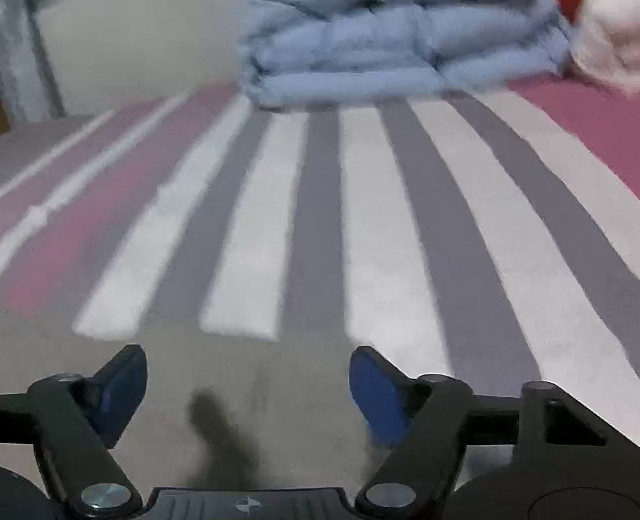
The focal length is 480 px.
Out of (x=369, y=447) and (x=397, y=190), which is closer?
(x=369, y=447)

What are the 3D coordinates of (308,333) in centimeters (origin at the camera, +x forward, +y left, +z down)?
(28.2, 0.6, 4.3)

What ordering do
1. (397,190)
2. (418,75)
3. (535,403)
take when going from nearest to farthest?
(535,403) → (397,190) → (418,75)

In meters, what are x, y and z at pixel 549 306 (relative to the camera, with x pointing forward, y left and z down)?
(0.266, -0.137, 0.028)

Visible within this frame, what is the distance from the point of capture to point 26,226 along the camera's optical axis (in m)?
0.516

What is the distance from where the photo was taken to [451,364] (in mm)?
243

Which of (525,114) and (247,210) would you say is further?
(525,114)

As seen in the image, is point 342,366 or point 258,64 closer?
point 342,366

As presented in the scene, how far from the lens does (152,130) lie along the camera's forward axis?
794mm

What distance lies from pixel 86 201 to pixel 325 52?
0.410 metres

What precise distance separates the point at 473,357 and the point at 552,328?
0.169 feet

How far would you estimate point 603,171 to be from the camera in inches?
15.73

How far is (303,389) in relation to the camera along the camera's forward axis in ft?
0.809

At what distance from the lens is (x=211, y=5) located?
4.700ft

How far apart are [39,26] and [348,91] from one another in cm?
140.2

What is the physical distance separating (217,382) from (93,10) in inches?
64.99

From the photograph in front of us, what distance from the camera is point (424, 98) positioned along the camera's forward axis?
0.673 meters

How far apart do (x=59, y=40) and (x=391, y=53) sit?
1.372 m

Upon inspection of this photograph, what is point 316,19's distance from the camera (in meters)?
0.685

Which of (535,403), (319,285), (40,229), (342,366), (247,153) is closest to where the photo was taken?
(535,403)

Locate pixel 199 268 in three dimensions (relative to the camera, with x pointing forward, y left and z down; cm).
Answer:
(36.2, 9.2, 0.7)

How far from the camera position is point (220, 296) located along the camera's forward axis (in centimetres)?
32.7

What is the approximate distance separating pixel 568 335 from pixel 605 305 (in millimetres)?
40
